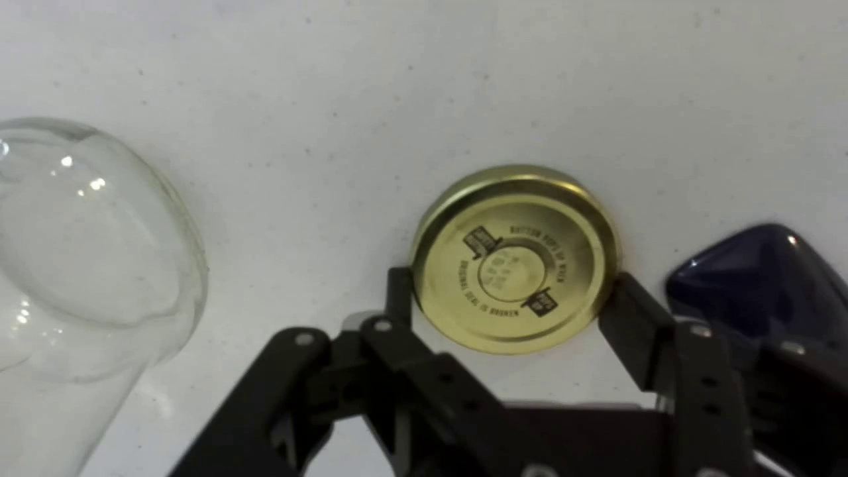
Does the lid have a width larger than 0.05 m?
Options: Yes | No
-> Yes
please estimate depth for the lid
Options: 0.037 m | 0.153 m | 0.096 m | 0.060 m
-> 0.153 m
